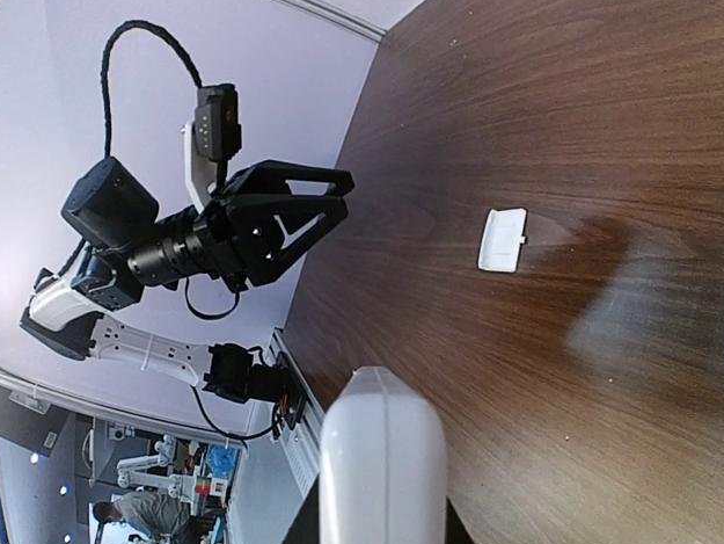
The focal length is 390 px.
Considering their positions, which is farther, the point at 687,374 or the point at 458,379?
the point at 458,379

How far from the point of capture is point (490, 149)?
33.3 centimetres

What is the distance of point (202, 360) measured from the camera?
57.2 cm

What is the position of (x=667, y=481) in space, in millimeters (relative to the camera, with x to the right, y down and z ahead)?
(147, 101, 130)

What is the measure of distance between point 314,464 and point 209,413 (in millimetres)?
449

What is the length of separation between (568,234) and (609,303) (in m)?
0.059

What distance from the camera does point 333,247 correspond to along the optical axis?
0.647 m

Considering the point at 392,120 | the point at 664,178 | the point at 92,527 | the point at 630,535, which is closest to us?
the point at 630,535

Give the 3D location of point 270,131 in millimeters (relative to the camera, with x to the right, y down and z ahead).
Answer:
(-196, -299, 788)

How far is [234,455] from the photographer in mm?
929

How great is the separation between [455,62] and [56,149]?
777mm

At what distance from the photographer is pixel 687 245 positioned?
155 millimetres

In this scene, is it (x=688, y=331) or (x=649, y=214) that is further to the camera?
(x=649, y=214)

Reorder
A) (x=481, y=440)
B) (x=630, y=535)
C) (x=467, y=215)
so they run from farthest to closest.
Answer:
(x=467, y=215), (x=481, y=440), (x=630, y=535)

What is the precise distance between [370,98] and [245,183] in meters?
0.509

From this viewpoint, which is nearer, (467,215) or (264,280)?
(264,280)

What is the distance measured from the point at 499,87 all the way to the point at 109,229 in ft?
1.214

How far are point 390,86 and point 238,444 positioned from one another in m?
0.845

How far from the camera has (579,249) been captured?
22.3 centimetres

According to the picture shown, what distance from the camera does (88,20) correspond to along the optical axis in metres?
0.588

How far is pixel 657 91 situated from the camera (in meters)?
0.182

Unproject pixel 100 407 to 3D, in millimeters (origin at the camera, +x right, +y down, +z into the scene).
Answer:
(-594, 307, 718)

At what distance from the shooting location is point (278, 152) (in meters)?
0.803
